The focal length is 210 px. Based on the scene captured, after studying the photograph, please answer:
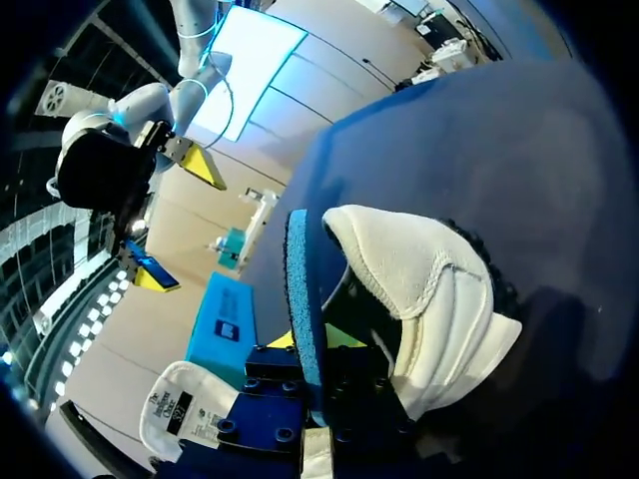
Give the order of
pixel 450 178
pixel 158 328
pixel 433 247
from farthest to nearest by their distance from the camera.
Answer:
pixel 158 328 > pixel 450 178 > pixel 433 247

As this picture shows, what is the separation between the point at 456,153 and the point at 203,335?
494 mm

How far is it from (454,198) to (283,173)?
2.059 metres

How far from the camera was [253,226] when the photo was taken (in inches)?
70.14

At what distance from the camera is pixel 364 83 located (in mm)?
1707

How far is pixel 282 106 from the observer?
1706mm

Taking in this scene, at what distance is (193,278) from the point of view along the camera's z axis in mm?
2388

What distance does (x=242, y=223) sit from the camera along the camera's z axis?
2221 mm

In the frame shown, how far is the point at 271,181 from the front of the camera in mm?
2064

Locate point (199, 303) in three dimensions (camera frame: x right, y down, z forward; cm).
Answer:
(-144.0, 72.3, 221.4)

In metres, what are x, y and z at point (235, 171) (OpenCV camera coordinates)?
(-0.832, -0.742, 1.933)

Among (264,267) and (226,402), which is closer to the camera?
(226,402)

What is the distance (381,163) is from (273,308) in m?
0.346

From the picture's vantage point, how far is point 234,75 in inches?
42.04

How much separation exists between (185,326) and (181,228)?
112.7cm

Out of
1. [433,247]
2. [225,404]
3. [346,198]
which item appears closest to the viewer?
[433,247]

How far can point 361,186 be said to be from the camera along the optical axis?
1.058ft

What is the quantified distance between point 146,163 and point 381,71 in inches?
99.10

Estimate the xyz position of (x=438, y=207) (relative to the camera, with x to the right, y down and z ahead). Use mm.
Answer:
(116, -36, 176)

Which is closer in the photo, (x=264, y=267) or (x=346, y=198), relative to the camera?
(x=346, y=198)

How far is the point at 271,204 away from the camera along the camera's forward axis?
169.5 cm

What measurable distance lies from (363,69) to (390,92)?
398mm
